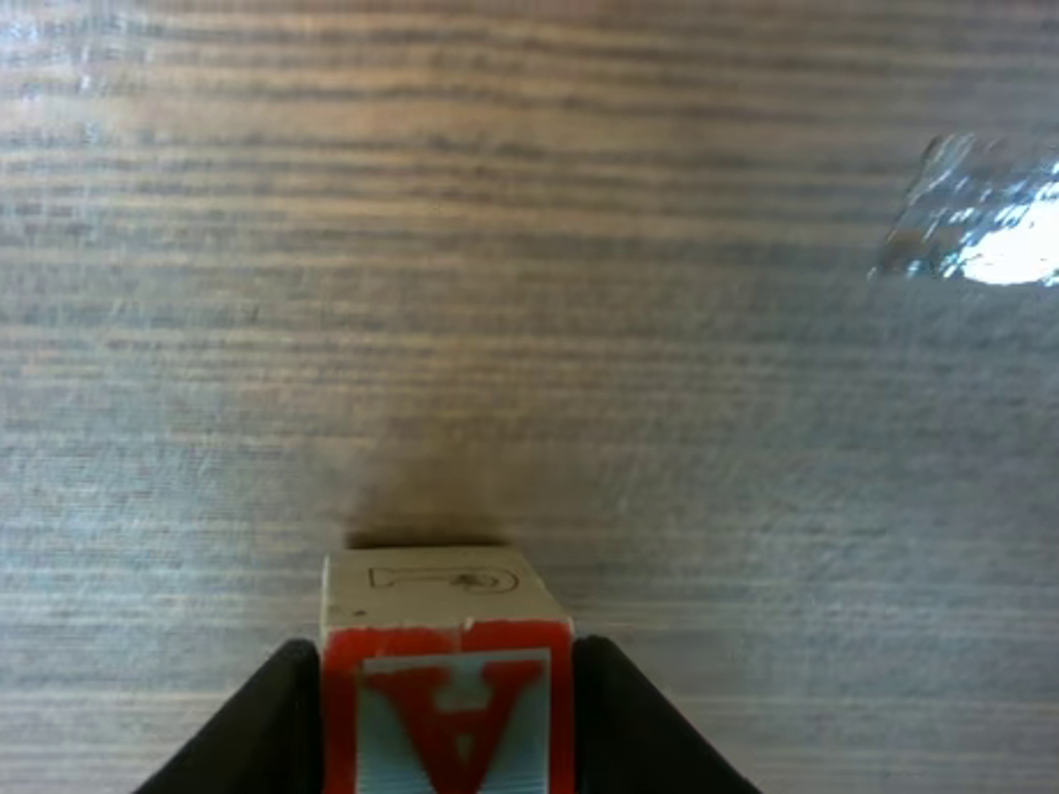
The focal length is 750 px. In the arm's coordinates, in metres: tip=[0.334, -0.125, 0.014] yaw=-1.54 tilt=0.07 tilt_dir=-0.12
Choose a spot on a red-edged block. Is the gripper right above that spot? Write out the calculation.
Red-edged block: at (446, 628)
Spot straight below the gripper: (445, 677)
Gap right in the picture ≈ 0.000 m
Gap up in the picture ≈ 0.014 m
Picture right, in the arm's axes = (cos(yaw), sin(yaw)) = (cos(-1.54), sin(-1.54)) = (0.031, -1.000)
Picture up, in the arm's axes = (-sin(yaw), cos(yaw)) = (1.000, 0.031)
Move = gap right × picture right + gap up × picture up = 0.000 × (0.031, -1.000) + 0.014 × (1.000, 0.031) = (0.014, 0.000) m
Target = tip + move = (0.334, -0.125) + (0.014, 0.000) = (0.348, -0.125) m
Distance to move = √(0.014² + 0.000²) = 0.014 m
Lined up (within 0.02 m)? 0.014 < 0.02, so yes
